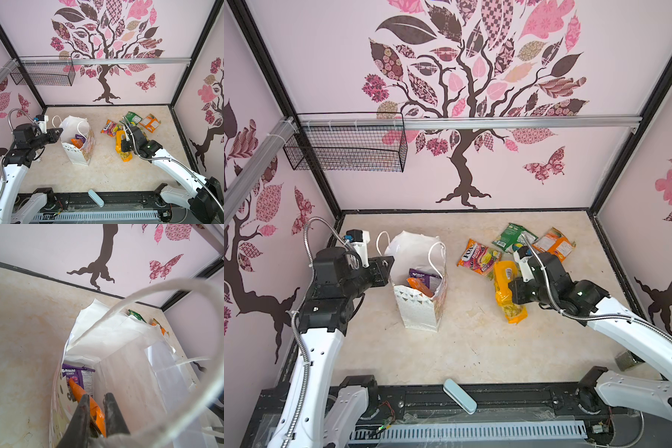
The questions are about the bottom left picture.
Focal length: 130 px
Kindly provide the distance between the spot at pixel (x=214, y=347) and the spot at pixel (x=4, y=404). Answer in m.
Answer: 0.97 m
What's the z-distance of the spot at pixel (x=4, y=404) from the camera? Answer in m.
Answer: 0.25 m
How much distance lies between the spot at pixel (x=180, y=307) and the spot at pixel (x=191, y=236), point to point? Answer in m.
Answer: 0.42 m
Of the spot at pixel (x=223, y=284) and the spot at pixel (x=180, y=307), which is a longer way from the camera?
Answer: The spot at pixel (x=180, y=307)
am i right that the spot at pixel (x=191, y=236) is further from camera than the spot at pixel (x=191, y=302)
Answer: No
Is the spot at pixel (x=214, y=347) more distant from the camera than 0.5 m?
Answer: Yes
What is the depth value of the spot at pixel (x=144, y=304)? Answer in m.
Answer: 0.87 m
